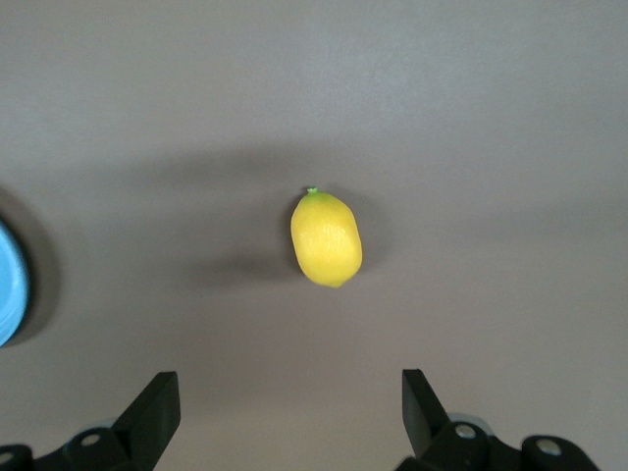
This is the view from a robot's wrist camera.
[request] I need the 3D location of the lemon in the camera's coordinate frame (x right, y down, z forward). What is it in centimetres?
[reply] (0.7, -0.8, 32.0)
